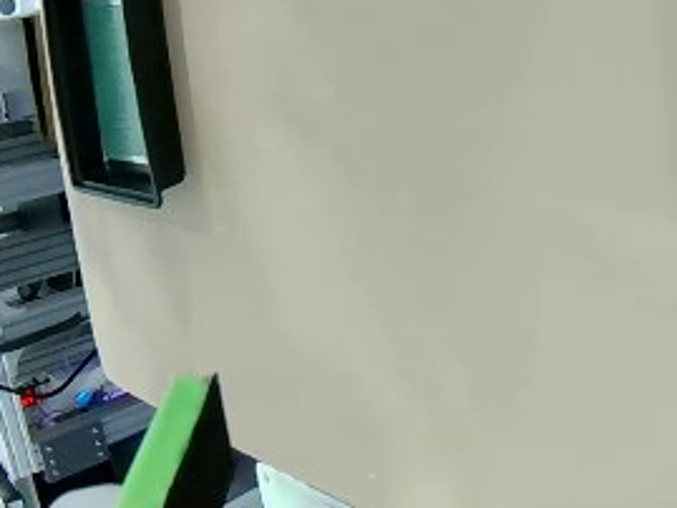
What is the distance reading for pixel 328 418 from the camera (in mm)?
550

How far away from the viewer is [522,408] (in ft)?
1.39

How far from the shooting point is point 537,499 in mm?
436

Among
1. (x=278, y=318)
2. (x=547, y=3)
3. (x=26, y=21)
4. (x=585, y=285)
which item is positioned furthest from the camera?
(x=26, y=21)

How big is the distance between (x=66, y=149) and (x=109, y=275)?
4.65 inches

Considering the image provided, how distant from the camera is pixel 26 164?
171.6 centimetres

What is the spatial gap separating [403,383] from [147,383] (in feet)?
1.04

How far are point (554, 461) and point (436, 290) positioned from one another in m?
0.10

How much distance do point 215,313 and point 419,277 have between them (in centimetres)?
20.7

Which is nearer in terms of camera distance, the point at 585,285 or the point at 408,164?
the point at 585,285

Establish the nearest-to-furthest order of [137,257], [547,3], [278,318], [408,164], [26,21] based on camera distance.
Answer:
[547,3] → [408,164] → [278,318] → [137,257] → [26,21]

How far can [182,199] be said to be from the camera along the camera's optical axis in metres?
0.61

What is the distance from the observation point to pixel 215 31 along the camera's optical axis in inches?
20.80

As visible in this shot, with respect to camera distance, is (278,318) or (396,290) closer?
(396,290)

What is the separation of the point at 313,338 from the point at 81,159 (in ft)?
0.82

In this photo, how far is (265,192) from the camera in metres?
0.53

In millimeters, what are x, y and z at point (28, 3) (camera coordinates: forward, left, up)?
(1564, 584, 447)

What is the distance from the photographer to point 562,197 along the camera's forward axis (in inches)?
14.64

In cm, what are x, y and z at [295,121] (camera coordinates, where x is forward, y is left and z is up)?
(49.1, 2.4, 7.2)

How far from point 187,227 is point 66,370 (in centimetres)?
158.0

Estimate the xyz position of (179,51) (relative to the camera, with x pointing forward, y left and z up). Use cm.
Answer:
(56.3, 10.3, 12.7)

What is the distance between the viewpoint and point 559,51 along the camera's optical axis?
1.156ft
